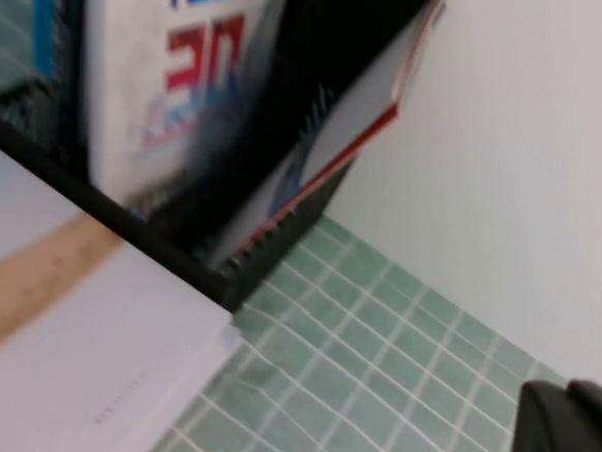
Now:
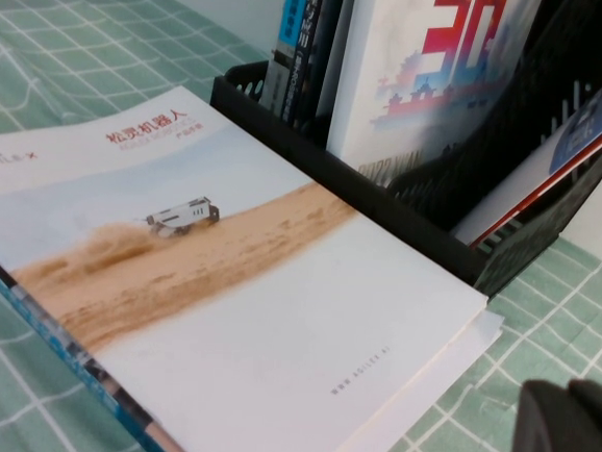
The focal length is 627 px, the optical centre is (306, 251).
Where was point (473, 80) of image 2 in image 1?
[226, 99]
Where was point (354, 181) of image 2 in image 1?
[117, 215]
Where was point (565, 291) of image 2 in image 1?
[320, 269]
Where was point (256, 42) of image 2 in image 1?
hidden
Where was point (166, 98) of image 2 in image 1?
out of view
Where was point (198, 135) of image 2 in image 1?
out of view
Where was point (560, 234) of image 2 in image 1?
[322, 213]
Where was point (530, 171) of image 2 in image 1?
[275, 187]
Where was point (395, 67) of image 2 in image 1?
[145, 112]
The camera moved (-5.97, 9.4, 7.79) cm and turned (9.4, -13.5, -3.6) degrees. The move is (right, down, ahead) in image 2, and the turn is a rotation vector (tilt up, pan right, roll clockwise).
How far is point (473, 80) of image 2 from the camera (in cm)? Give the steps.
Same point in image 1: (226, 99)
Lens distortion: small
Corrected for the turn = (226, 99) rotated by (-9.4, 13.5, 3.6) degrees = (381, 205)
Parallax in y = 205 − 80 = 125 px
Pixels from centre = 205 − 251 = -46 px
Depth = (focal length × move down − pixels from centre × move ahead) ÷ parallax = (627 × 9.4 − (-46) × 7.79) ÷ 125 = (5893.8 − (-358.34)) ÷ 125 = 6252.14 ÷ 125 = 50.0 cm
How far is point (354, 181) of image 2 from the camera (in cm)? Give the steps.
Same point in image 1: (117, 215)
Lens distortion: small
Corrected for the turn = (117, 215) rotated by (-9.4, 13.5, 3.6) degrees = (269, 311)
Parallax in y = 311 − 181 = 130 px
Pixels from centre = 311 − 251 = 60 px
Depth = (focal length × move down − pixels from centre × move ahead) ÷ parallax = (627 × 9.4 − 60 × 7.79) ÷ 130 = (5893.8 − 467.4) ÷ 130 = 5426.4 ÷ 130 = 41.7 cm
